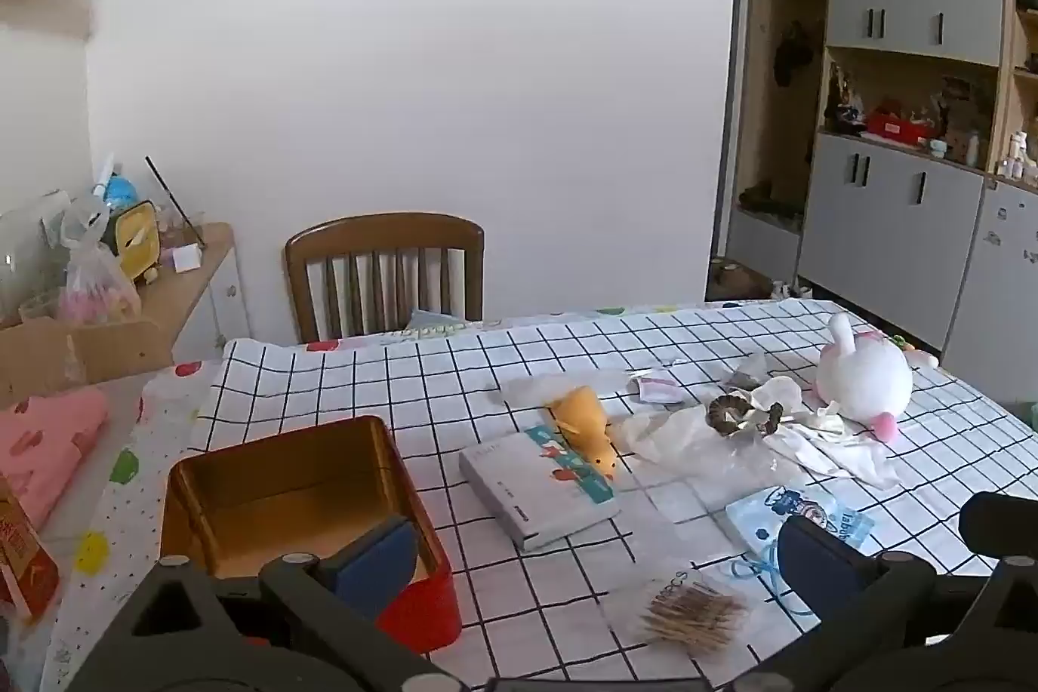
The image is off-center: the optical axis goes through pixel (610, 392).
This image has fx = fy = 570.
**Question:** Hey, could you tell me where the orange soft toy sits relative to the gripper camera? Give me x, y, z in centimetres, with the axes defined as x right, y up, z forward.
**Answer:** (-1.5, -2.6, 50.1)

